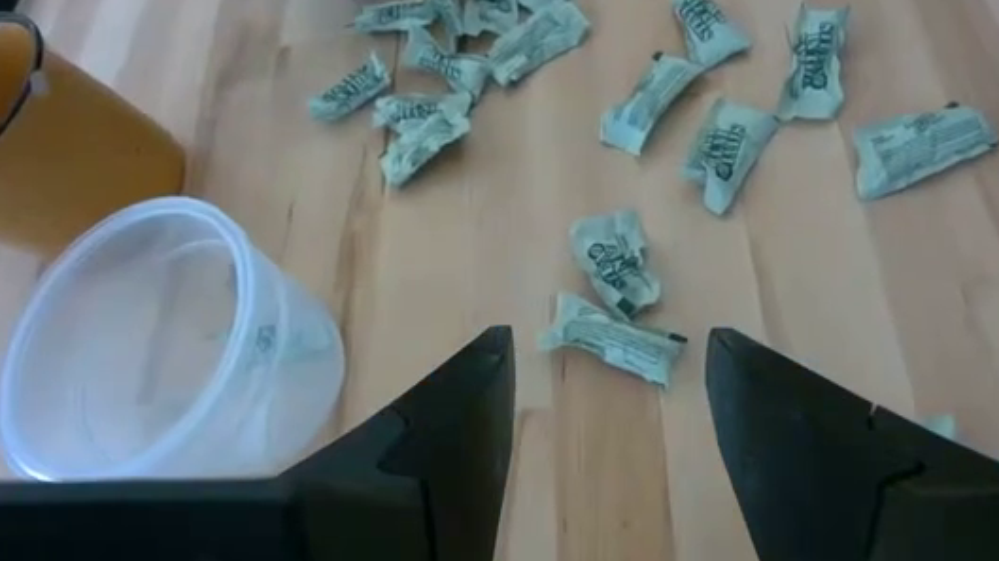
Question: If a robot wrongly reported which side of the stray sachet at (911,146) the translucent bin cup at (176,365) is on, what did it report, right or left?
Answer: right

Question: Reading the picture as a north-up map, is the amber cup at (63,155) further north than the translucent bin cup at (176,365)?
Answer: yes

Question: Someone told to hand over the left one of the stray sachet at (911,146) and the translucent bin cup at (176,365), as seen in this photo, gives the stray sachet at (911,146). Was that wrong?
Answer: yes

